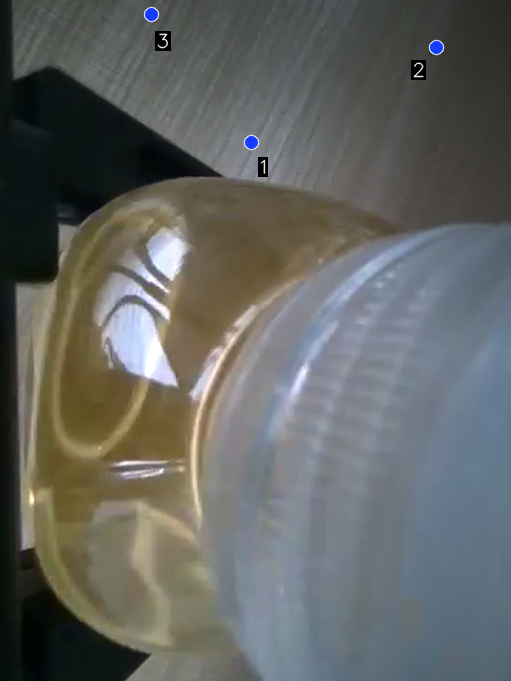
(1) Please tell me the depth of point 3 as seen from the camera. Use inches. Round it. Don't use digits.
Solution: Seven inches.
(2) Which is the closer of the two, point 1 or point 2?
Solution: Point 1.
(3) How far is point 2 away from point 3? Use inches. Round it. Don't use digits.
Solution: Six inches.
